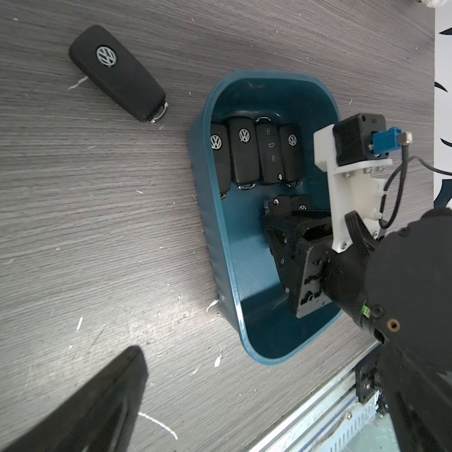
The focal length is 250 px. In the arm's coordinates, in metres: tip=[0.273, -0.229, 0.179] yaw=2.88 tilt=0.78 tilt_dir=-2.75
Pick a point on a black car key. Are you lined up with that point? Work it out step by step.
Black car key: pixel (101, 57)
Going straight down, the gripper lands at: (146, 275)
Error right in the picture ≈ -0.032 m
Error up in the picture ≈ 0.159 m
Picture right, in the arm's axes = (cos(yaw), sin(yaw)) = (cos(2.88), sin(2.88)) = (-0.966, 0.259)
Picture up, in the arm's axes = (-sin(yaw), cos(yaw)) = (-0.259, -0.966)
Move = error right × picture right + error up × picture up = -0.032 × (-0.966, 0.259) + 0.159 × (-0.259, -0.966) = (-0.010, -0.162) m
Target = tip + move = (0.273, -0.229) + (-0.010, -0.162) = (0.263, -0.391) m
Length of the move = √((-0.010)² + (-0.162)²) = 0.162 m
Lined up (within 0.02 m)? 0.162 ≥ 0.02, so no
